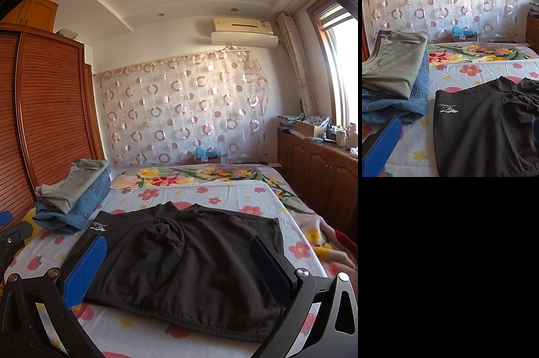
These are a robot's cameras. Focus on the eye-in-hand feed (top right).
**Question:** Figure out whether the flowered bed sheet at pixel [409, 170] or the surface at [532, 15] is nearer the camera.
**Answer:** flowered bed sheet at pixel [409, 170]

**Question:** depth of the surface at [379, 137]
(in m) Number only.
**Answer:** 0.087

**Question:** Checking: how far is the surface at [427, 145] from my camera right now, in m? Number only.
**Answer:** 0.253

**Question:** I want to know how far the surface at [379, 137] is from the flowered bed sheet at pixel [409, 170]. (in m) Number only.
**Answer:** 0.158

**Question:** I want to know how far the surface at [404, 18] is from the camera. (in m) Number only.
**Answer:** 1.816

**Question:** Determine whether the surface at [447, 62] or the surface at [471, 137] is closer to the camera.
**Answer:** surface at [471, 137]

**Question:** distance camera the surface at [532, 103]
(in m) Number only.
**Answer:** 0.288

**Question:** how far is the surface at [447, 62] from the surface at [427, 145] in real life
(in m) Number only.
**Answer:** 0.862

